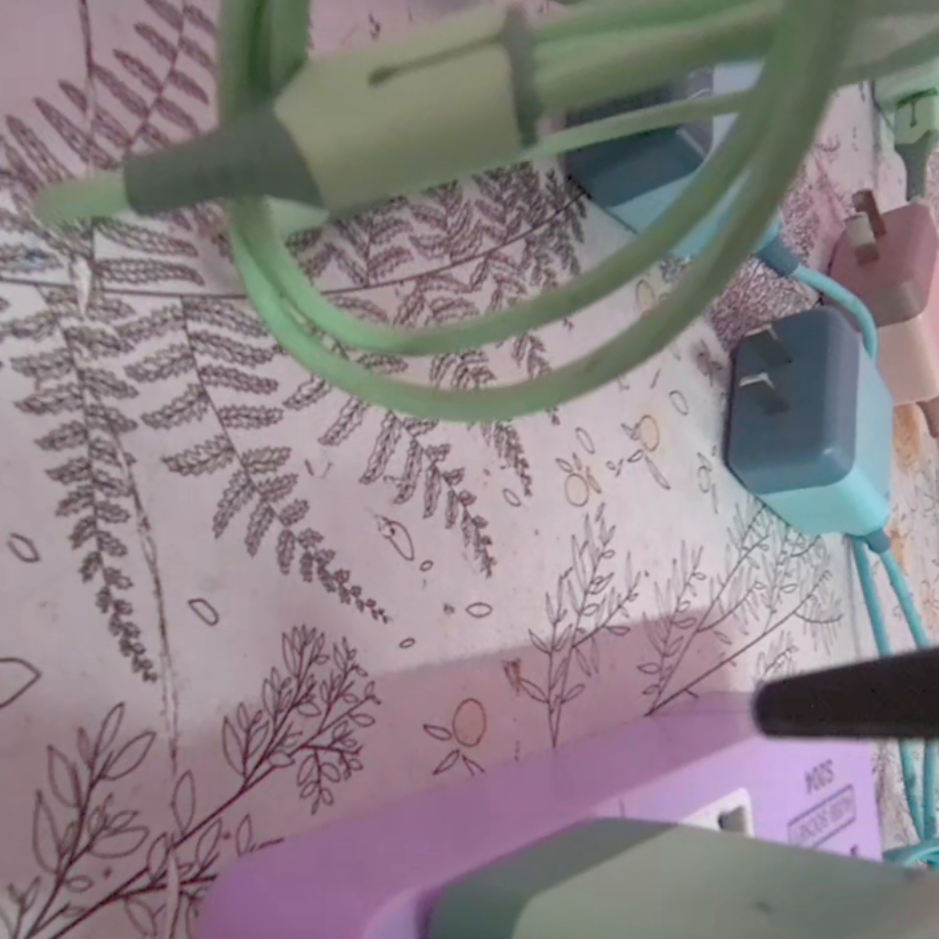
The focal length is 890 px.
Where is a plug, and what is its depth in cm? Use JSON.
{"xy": [879, 264], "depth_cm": 27.9}
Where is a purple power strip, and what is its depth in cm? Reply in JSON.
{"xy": [312, 919], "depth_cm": 10.2}
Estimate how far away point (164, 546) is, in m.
0.12
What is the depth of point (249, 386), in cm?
13.2
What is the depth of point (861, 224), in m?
0.28
